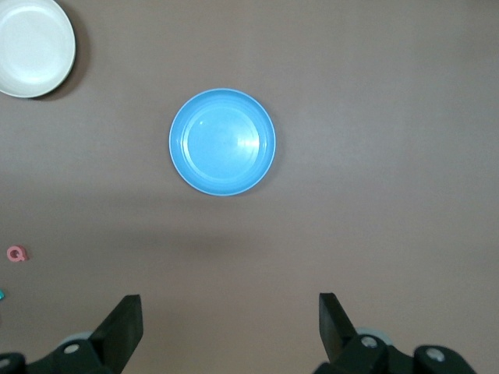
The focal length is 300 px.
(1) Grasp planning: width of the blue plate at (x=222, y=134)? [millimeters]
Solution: 197
